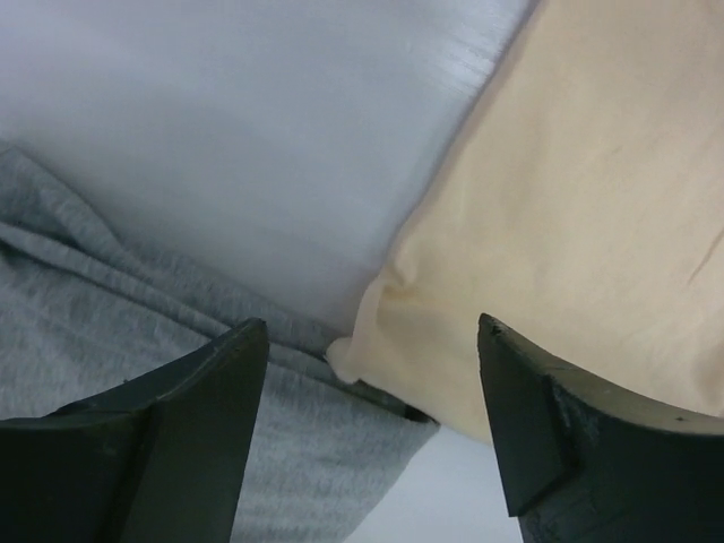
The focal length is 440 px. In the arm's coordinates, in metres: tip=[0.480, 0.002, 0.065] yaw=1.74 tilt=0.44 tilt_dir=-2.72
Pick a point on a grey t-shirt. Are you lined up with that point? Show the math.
Grey t-shirt: at (147, 317)
Where the gripper would land: (381, 282)
Error right in the image ≈ -0.082 m
Error up in the image ≈ -0.001 m
Image right, in the arm's axes = (cos(yaw), sin(yaw)) = (cos(1.74), sin(1.74)) = (-0.168, 0.986)
Image up, in the arm's axes = (-sin(yaw), cos(yaw)) = (-0.986, -0.168)
Move = error right × image right + error up × image up = -0.082 × (-0.168, 0.986) + (-0.001) × (-0.986, -0.168) = (0.015, -0.081) m
Goal = tip + move = (0.480, 0.002) + (0.015, -0.081) = (0.495, -0.079) m
Distance to move = √(0.015² + (-0.081)²) = 0.082 m
Lined up (within 0.02 m)? 0.082 ≥ 0.02, so no
